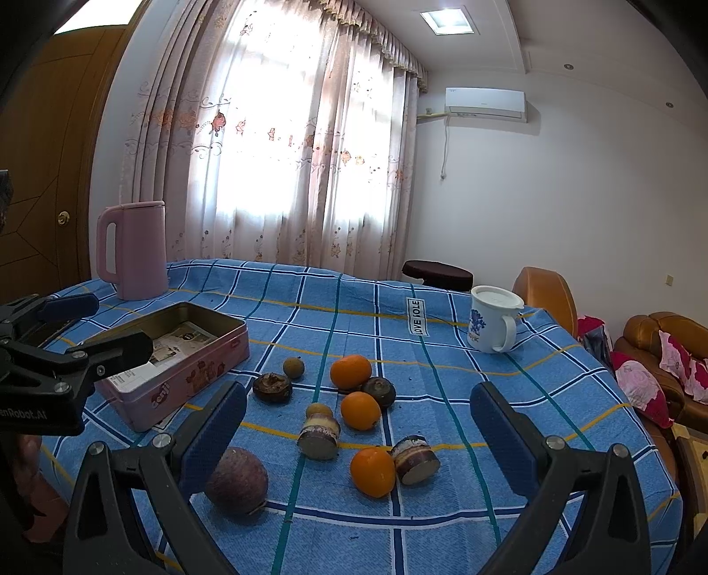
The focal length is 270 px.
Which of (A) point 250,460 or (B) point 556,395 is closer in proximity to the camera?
(A) point 250,460

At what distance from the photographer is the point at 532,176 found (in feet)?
6.122

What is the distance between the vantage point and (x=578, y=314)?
1847 millimetres

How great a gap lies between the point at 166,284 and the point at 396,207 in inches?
86.32

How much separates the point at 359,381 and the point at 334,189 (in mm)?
1627

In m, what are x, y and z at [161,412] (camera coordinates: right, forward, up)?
(-0.191, 0.200, -0.106)

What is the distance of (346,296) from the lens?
533 mm

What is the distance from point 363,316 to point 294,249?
1.174m

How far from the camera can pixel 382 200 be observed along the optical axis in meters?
2.217

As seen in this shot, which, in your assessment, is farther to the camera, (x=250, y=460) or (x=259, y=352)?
(x=259, y=352)

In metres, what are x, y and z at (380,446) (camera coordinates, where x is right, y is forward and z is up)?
(0.021, 0.223, -0.129)

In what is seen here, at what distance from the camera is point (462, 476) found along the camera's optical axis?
0.184 metres

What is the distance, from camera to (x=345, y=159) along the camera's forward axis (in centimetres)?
171.2

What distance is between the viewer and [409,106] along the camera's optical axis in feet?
6.807

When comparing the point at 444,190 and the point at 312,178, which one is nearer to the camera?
the point at 312,178

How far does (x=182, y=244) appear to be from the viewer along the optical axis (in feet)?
3.350

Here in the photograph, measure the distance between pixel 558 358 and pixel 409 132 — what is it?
2.532 m
